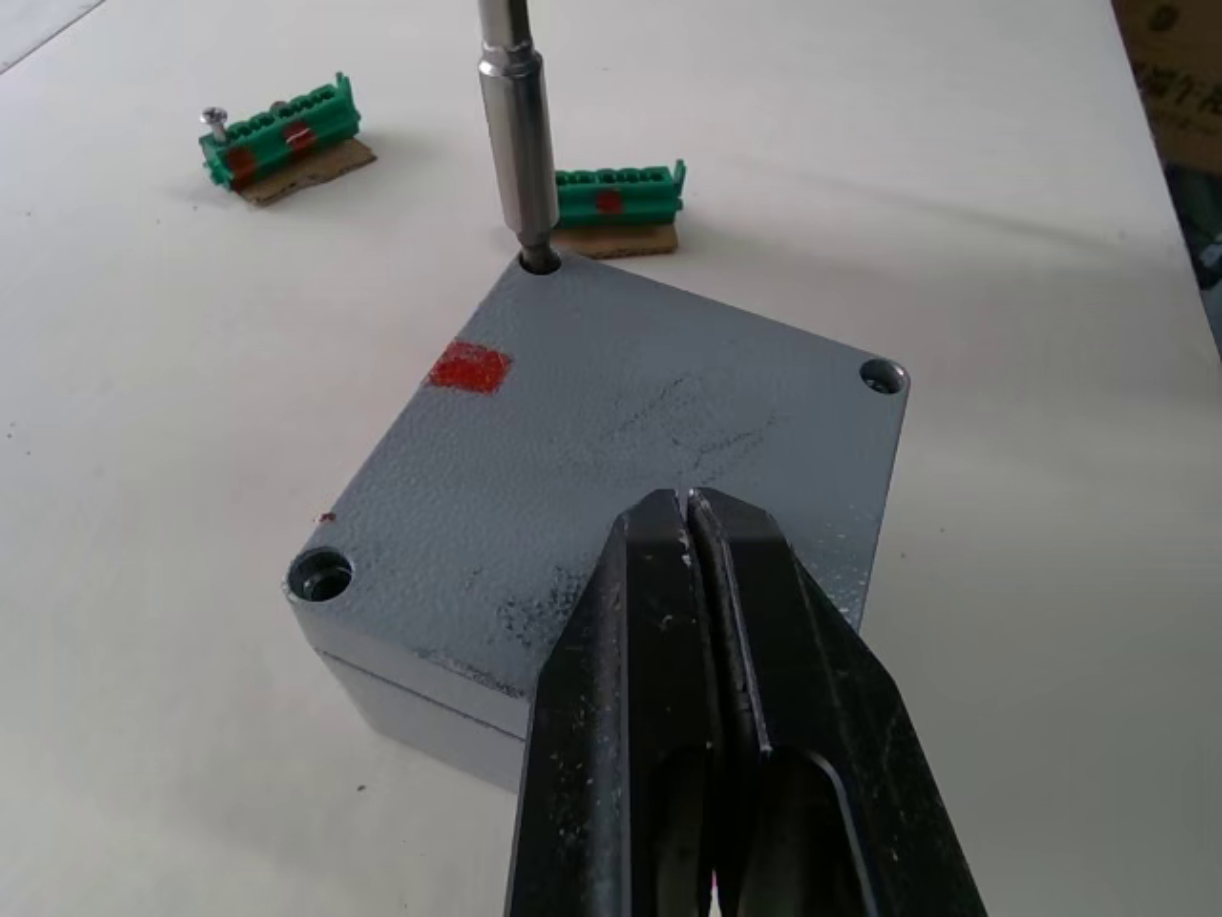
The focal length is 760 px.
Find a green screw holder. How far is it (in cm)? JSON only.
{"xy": [319, 119], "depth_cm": 22.2}
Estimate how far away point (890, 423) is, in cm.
12.1
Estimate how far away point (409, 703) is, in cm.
11.2
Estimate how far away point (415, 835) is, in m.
0.132
